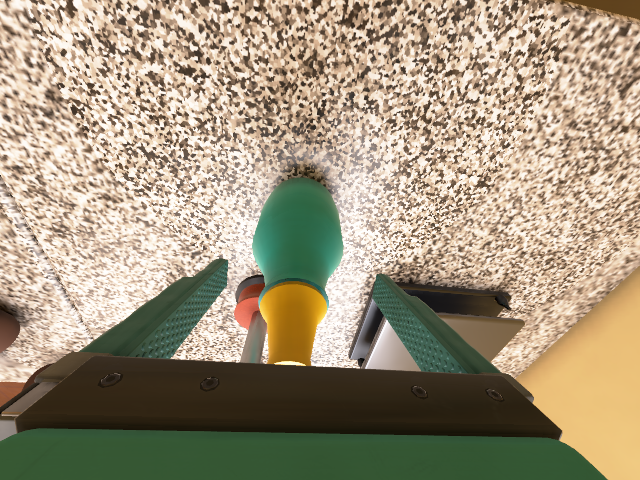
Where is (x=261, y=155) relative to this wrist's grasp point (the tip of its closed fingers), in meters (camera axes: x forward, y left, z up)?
(0.109, 0.064, 0.149)

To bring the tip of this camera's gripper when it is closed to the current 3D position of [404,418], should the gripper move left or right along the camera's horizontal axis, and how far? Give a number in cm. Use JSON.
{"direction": "right", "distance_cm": 3.6}

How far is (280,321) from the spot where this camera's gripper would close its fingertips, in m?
0.049

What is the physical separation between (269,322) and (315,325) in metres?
0.034

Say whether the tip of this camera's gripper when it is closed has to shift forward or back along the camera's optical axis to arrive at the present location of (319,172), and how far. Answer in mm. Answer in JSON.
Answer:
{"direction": "forward", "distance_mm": 124}

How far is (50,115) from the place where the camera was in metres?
0.281

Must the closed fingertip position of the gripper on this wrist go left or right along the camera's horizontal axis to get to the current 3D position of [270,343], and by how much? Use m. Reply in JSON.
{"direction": "left", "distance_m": 0.019}

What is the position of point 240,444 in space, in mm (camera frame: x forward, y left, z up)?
(47, 16, -42)

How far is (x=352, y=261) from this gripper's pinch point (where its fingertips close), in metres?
0.222

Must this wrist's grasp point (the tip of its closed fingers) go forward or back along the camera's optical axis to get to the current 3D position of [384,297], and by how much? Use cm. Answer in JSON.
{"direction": "back", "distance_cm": 2.1}

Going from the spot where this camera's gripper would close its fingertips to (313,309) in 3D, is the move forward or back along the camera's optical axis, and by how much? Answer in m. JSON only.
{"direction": "back", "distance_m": 0.027}

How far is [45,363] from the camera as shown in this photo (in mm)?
542

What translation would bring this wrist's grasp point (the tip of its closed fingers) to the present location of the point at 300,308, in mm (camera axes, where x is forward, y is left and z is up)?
(-34, 0, -16)

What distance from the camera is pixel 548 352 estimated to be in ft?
1.899

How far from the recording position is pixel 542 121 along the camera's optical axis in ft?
0.996

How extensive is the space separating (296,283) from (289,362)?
0.057 meters

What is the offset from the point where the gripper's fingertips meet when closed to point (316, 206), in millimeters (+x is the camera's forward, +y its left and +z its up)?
(50, -11, 71)

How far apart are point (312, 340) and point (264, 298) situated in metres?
0.050

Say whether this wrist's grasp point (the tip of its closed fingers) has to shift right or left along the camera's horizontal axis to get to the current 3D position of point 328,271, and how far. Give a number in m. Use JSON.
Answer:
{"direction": "right", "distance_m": 0.023}

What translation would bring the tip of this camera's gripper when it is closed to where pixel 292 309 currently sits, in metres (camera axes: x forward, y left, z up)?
(-0.036, 0.005, -0.016)
